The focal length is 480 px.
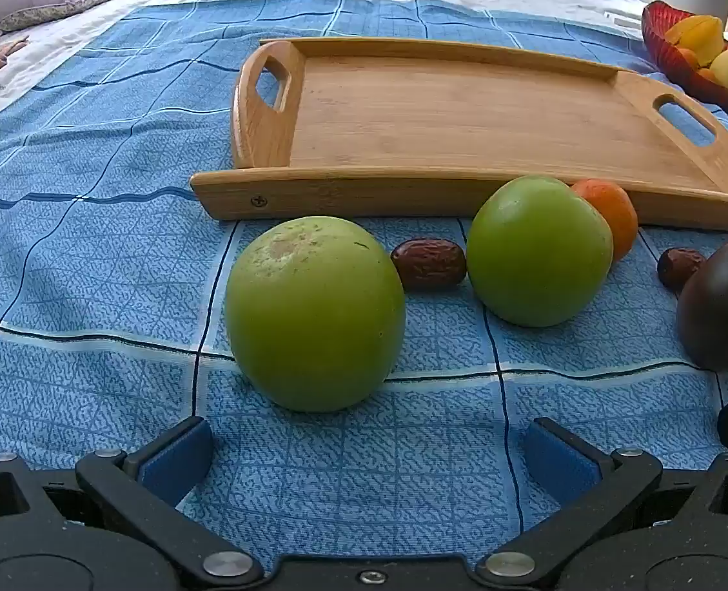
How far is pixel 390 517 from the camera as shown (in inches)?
4.95

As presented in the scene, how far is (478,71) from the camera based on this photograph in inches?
15.14

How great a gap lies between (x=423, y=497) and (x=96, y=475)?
9.0cm

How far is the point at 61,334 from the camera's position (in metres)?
0.17

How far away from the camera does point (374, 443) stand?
14.3 cm

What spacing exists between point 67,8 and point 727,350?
1338mm

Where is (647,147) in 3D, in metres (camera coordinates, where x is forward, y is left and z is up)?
(0.305, -0.212, 0.113)

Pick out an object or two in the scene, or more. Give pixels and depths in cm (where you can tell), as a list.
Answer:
- empty wooden tray (439, 115): 30.9 cm
- small tangerine (612, 211)
- red bowl (686, 74): 45.5 cm

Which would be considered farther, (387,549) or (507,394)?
(507,394)

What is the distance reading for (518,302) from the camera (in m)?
0.17

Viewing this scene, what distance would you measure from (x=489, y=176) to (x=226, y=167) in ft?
0.47

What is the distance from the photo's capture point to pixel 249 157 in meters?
0.23

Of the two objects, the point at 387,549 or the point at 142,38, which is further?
the point at 142,38

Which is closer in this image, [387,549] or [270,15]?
[387,549]

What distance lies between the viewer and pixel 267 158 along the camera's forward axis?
0.24m

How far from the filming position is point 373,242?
14.5cm

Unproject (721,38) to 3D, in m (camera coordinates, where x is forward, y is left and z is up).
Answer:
(0.449, -0.483, 0.357)

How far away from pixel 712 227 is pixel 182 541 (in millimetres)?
311
